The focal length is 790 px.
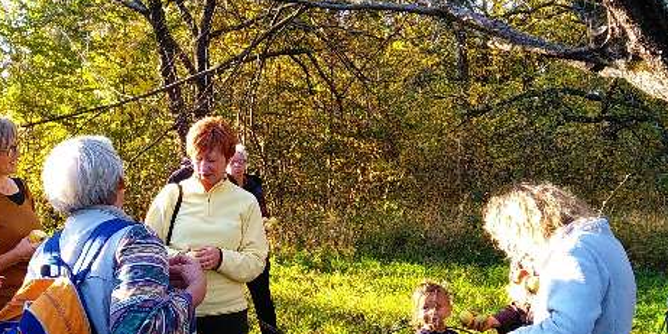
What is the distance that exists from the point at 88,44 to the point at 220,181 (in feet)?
24.5

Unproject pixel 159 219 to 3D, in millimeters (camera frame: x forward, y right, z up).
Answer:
(3640, -812, -243)

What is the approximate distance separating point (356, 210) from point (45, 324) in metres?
11.3

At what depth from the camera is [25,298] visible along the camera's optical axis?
2.03 metres

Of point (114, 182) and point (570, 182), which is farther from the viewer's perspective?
point (570, 182)

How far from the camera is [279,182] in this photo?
12274mm

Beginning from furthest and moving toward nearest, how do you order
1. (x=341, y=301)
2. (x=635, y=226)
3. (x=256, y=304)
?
(x=635, y=226) > (x=341, y=301) > (x=256, y=304)

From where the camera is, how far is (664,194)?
14.9 meters

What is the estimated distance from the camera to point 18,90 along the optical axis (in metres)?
12.2

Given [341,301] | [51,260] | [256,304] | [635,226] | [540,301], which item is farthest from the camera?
[635,226]

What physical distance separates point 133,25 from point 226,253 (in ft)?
21.6

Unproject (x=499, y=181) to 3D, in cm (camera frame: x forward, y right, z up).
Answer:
(1434, 286, -26)

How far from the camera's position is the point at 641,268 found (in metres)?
11.5

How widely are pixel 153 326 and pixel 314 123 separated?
33.2 feet

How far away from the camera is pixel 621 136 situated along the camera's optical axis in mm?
15327

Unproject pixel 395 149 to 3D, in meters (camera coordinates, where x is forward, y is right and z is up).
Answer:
(13.36, 1.00, 0.28)

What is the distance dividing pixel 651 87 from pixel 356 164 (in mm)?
9843

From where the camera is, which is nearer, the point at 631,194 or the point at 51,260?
the point at 51,260

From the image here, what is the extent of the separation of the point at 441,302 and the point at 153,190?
8.11 meters

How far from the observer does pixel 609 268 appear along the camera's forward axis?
255cm

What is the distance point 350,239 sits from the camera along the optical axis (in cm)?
1171

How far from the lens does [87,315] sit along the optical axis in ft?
6.68

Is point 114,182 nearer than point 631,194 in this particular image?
Yes
